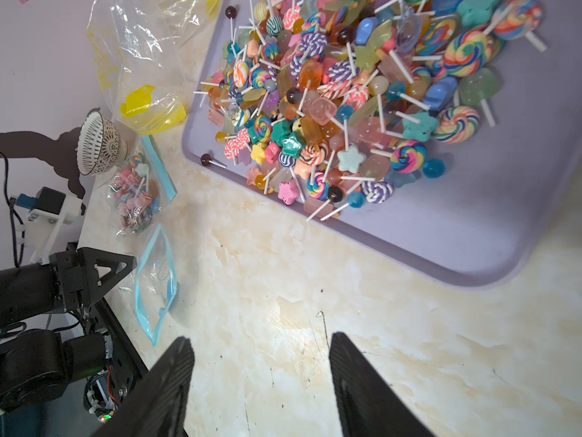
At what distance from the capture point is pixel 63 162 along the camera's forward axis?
502 millimetres

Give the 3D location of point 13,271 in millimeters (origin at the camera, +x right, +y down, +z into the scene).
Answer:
(-311, 56, 239)

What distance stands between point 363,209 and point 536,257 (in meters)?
0.111

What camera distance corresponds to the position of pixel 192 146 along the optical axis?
352mm

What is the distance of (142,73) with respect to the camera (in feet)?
1.127

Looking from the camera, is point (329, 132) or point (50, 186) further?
point (50, 186)

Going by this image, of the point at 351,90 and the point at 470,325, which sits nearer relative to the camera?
the point at 470,325

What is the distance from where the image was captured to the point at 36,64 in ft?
1.348

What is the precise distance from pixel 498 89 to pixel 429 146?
51 millimetres

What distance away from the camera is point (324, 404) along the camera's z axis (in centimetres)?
23.6

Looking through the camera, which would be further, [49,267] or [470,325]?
[49,267]

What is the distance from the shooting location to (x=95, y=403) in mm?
395

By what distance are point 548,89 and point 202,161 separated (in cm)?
32.1

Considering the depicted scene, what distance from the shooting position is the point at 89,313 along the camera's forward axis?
45.2 centimetres

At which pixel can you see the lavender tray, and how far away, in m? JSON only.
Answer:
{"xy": [486, 235], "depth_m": 0.190}

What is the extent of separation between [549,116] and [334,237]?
160mm

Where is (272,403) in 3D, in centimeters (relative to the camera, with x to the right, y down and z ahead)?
(-2.1, 18.0, 26.1)

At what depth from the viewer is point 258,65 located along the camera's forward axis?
0.850ft
